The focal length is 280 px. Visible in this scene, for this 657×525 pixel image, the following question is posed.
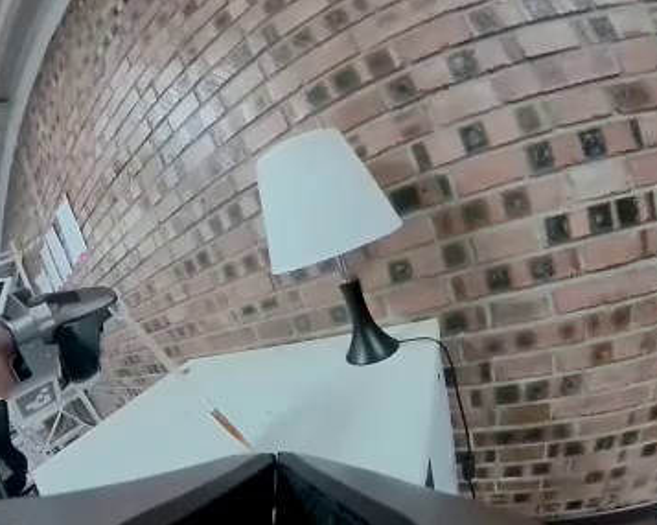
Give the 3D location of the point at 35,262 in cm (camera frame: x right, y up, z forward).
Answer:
(-200.6, 11.8, 131.4)

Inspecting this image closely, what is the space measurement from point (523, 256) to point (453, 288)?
0.134 meters

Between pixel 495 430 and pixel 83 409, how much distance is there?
302.6 centimetres

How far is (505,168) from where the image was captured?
0.436 m

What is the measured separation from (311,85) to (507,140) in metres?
0.351

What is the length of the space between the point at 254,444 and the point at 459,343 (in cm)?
42.4

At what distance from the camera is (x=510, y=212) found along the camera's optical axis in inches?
17.62

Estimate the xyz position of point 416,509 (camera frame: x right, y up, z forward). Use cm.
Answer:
(2.7, -6.4, 5.7)

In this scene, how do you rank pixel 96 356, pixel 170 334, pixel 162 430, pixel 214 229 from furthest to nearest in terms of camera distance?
pixel 170 334 → pixel 214 229 → pixel 162 430 → pixel 96 356

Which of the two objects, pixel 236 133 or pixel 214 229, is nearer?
pixel 236 133

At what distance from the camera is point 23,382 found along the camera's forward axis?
144 mm

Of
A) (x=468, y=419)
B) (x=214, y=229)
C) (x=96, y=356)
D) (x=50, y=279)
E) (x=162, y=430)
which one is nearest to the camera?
(x=96, y=356)

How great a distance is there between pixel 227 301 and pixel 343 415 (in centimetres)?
49.7

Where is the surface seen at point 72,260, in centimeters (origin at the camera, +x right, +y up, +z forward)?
(-125.3, 7.3, 104.1)

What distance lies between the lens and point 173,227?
2.379ft

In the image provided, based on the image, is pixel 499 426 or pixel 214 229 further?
pixel 214 229

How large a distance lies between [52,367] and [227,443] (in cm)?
26.2

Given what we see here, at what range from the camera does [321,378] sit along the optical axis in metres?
0.446

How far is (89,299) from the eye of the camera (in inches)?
9.92

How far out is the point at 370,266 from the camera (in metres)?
0.555

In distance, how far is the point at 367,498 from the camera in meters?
0.062

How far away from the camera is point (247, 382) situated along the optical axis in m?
0.524

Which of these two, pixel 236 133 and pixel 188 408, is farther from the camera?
pixel 236 133
